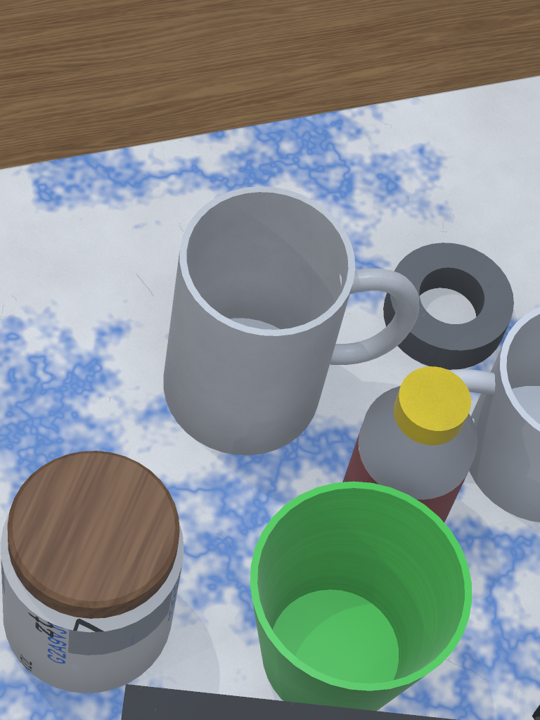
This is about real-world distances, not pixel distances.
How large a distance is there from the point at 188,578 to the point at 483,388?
0.511 ft

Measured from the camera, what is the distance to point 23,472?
2.751 feet

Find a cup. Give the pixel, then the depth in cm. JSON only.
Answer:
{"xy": [356, 595], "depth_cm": 82.3}

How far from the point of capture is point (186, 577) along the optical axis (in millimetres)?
822

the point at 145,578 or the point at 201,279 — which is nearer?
the point at 145,578

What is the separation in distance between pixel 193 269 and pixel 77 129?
1.097 metres

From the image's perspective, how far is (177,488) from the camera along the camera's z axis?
84.3cm

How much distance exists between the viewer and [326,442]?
86.4 centimetres

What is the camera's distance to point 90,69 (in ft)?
6.321

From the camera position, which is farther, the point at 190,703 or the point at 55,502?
the point at 55,502

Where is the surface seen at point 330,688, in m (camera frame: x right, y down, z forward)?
(0.024, 0.130, 0.727)

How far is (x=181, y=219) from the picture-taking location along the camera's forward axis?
916mm

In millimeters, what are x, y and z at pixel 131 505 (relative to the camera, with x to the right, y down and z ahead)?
(-55, 57, 729)

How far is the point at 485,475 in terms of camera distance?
0.849m

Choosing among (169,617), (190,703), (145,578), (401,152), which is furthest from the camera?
(401,152)

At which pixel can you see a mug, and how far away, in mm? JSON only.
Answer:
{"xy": [268, 286], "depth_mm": 860}

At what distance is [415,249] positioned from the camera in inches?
35.42

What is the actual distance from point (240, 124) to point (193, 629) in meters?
1.161

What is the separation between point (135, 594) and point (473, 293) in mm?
274
